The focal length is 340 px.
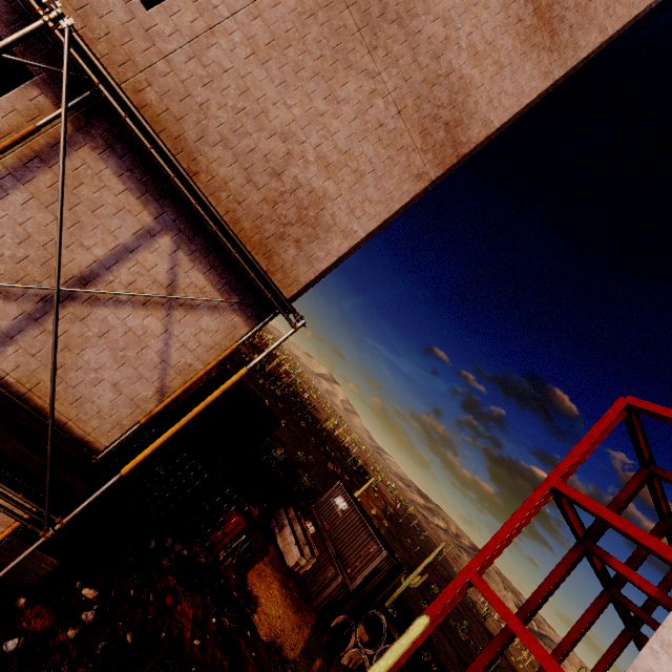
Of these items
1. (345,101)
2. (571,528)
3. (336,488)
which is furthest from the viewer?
(336,488)

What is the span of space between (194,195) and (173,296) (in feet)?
5.45

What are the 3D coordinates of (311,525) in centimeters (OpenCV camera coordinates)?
(-161, 1238, 2195)

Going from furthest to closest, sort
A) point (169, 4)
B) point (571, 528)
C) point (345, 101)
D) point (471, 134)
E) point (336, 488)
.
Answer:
1. point (336, 488)
2. point (571, 528)
3. point (471, 134)
4. point (345, 101)
5. point (169, 4)

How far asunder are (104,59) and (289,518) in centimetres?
2335

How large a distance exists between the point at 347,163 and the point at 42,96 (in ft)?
15.0

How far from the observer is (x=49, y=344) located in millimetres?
5207

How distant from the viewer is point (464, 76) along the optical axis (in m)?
6.84

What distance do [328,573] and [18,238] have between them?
66.7ft

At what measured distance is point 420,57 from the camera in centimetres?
643

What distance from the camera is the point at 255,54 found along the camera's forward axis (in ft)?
17.8

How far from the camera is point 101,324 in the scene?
5402 millimetres

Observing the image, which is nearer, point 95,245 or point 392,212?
point 95,245

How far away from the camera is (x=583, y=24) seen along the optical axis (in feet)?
25.1

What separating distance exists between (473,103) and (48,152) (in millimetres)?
7641

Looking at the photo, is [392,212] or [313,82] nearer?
[313,82]

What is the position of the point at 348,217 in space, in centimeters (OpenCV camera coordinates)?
(23, -230, 654)

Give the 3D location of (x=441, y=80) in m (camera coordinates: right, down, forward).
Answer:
(2.10, -5.08, 6.68)

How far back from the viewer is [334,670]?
15172 mm

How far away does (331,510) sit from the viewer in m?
21.7

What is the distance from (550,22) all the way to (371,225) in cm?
611

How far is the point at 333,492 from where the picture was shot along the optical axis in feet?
74.4

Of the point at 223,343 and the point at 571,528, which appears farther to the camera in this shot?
the point at 571,528
